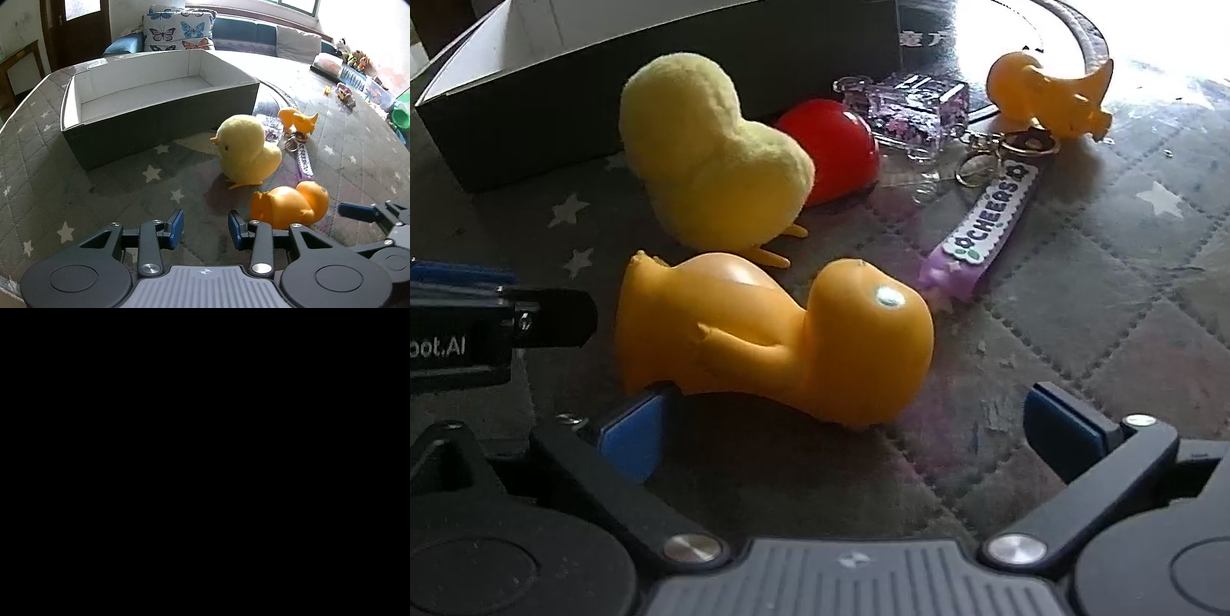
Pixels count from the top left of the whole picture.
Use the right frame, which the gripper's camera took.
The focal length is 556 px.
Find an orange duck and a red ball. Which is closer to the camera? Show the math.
Orange duck: pixel (771, 338), depth ≈ 14.6 cm
Red ball: pixel (836, 159), depth ≈ 23.8 cm
Comparison: 14.6 < 23.8
Answer: orange duck
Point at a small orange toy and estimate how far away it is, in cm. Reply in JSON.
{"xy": [1053, 96], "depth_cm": 23.9}
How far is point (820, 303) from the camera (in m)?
0.148
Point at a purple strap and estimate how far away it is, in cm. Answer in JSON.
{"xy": [985, 234], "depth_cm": 20.9}
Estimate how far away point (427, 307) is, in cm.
8.6
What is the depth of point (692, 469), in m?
0.166
